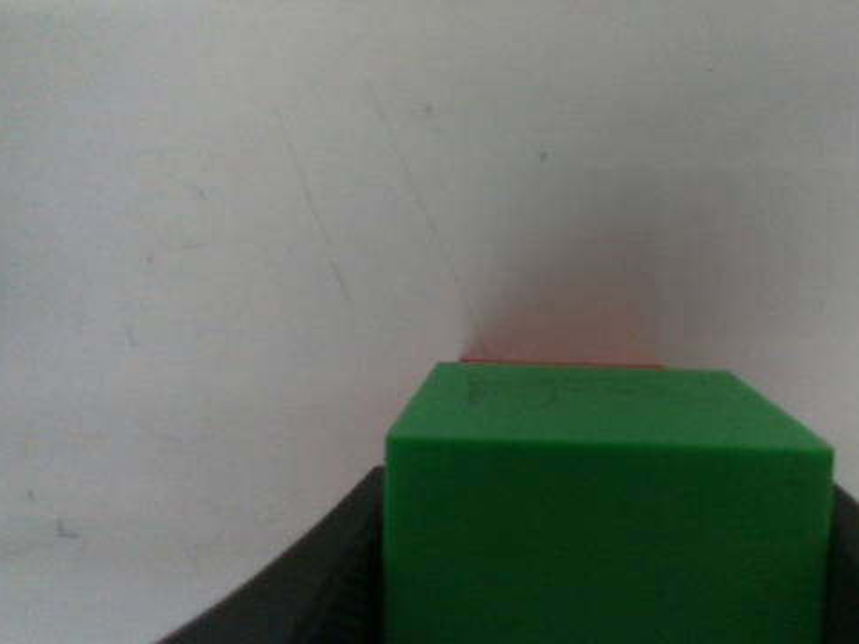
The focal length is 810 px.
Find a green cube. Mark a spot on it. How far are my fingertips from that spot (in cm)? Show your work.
Where the fingertips would meet: at (586, 536), depth ≈ 11.9 cm
Green cube: at (609, 492), depth ≈ 9.8 cm
Forward = object depth - fingertip depth = 9.8 - 11.9 = -2.1 cm
Right of the fingertips ≈ 0.2 cm
Down from the fingertips ≈ -1.1 cm
Distance = √(forward² + right² + down²) = √((-2.1)² + 0.2² + (-1.1)²) = 2.4 cm
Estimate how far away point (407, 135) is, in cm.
19.2
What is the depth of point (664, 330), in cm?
19.7
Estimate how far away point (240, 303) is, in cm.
19.2
